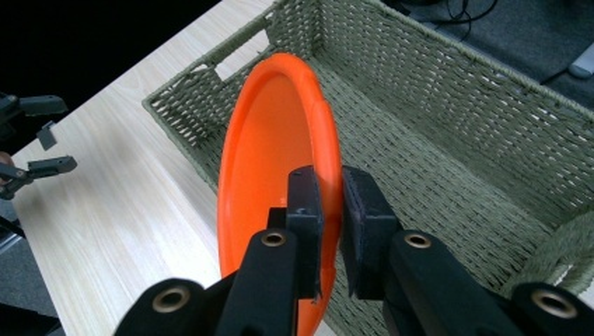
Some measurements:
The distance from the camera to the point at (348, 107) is 41.4 centimetres.
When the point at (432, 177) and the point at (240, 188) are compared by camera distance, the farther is the point at (432, 177).
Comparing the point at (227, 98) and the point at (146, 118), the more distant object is the point at (146, 118).
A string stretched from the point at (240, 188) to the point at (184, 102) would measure 18.7 centimetres.
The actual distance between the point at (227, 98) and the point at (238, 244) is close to 24.3 centimetres.
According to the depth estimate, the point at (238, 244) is 22.0 centimetres from the camera.
